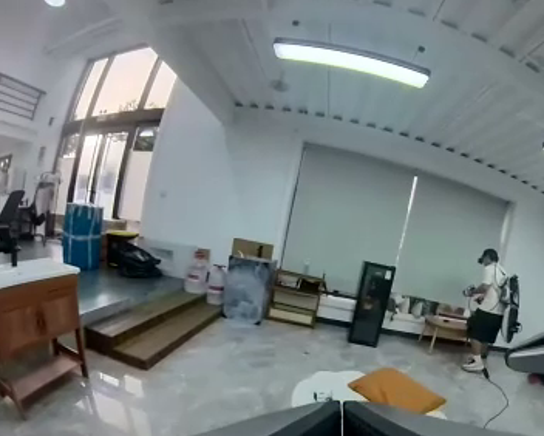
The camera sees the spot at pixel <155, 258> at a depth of 325 centimeters.
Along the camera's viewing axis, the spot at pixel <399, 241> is 302 centimeters out.
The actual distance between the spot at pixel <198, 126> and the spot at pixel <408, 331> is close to 436 centimeters.
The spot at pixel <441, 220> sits 291 centimeters from the camera.
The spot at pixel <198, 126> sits 372 centimeters from the camera.
